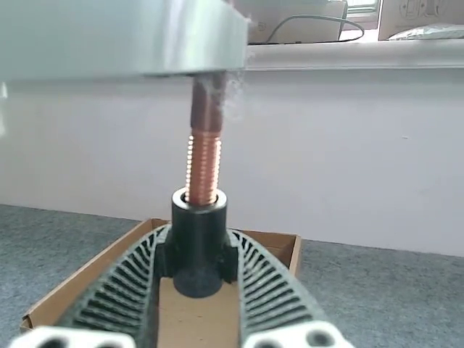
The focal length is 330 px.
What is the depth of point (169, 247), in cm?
11.0
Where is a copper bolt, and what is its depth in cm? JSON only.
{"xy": [206, 116], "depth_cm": 9.2}
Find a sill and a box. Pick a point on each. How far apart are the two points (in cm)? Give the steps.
Sill: at (437, 54), depth ≈ 33.0 cm
Box: at (183, 313), depth ≈ 34.3 cm
Offset across the image ≈ 36.9 cm
Depth offset = 34.3 - 33.0 = 1.3 cm
Straight-line distance = √(offset across the image² + depth offset²) = √(36.9² + 1.3²) = 36.9 cm
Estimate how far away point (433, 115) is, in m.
0.37
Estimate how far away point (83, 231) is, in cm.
50.6
